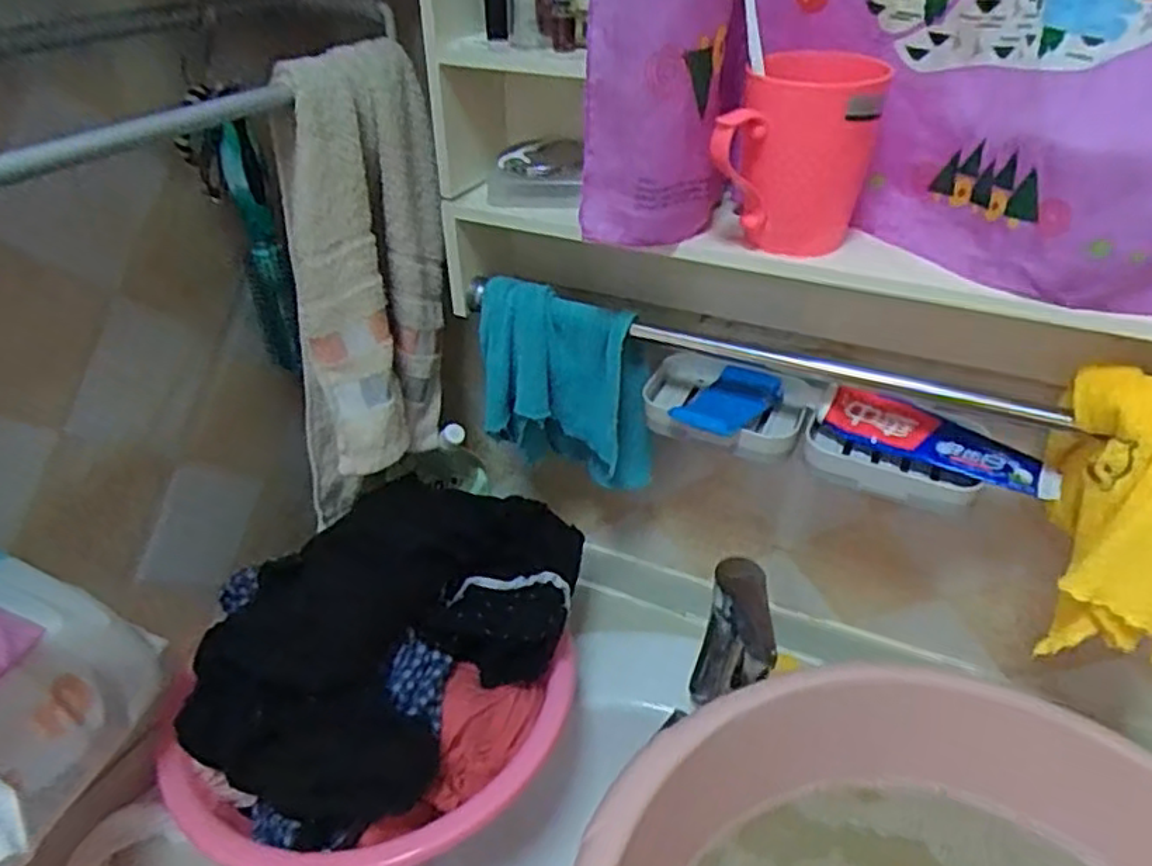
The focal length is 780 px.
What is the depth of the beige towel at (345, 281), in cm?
62.5
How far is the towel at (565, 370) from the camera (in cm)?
66.6
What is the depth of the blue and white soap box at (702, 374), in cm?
63.7
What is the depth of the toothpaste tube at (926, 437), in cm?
57.3
